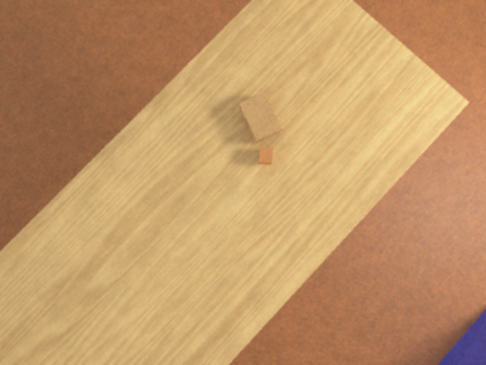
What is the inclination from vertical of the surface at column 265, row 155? 90 degrees.
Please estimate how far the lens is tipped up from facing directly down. 6 degrees.
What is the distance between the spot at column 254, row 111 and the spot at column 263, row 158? 12.8 cm.
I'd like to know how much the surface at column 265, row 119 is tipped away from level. 0 degrees.
